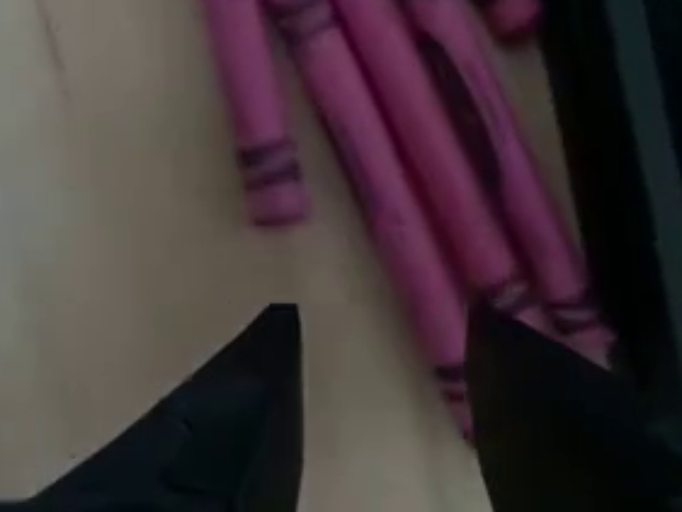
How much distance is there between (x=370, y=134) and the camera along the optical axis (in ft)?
0.39

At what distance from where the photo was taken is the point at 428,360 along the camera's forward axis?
0.423 ft

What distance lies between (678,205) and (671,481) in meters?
0.07

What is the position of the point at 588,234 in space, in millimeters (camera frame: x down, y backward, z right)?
(-4, -133, 41)

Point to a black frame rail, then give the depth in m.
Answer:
[598, 124], 0.126 m

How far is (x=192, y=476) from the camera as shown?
62 millimetres

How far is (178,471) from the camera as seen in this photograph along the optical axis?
63mm

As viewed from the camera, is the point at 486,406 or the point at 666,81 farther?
the point at 666,81

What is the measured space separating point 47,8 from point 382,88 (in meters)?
0.05

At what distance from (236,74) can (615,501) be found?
7.7cm

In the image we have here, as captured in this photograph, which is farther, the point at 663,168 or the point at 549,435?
the point at 663,168

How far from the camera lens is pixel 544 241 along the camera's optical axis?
0.13 m

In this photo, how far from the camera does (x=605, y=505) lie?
0.223 ft

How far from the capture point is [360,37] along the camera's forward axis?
4.65 inches

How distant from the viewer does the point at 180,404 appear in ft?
0.25

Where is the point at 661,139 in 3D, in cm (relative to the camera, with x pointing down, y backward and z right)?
(-1.8, -12.1, 4.9)

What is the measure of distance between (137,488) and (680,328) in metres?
0.10
